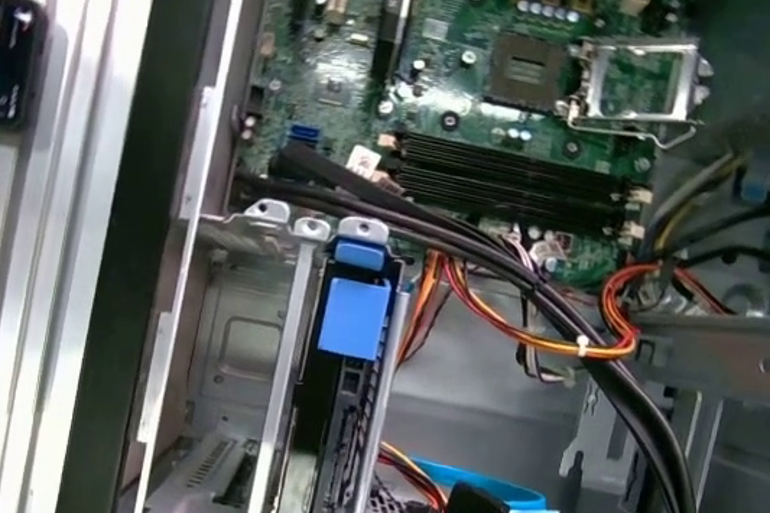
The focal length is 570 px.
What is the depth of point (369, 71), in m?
0.335
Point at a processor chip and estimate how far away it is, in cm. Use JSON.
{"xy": [526, 65], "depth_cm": 33.5}
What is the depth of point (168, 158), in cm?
18.2
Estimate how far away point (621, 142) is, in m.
0.332
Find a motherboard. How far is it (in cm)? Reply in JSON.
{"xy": [444, 88], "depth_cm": 33.6}
